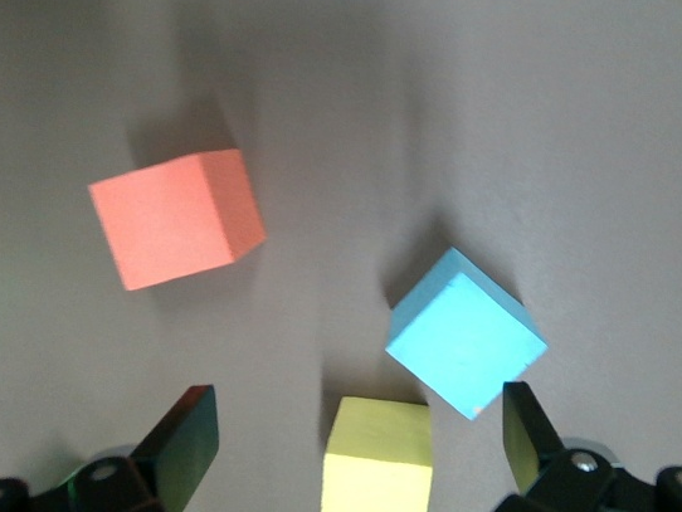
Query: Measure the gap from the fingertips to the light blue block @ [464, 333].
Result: 3.8 inches
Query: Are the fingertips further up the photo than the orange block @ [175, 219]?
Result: No
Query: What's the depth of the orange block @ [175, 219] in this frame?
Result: 9.6 inches
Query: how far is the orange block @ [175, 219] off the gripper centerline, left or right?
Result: Left 3.9 inches
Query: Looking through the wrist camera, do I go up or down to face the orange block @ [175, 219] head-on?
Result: Up
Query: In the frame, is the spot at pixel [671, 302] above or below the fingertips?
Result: Above
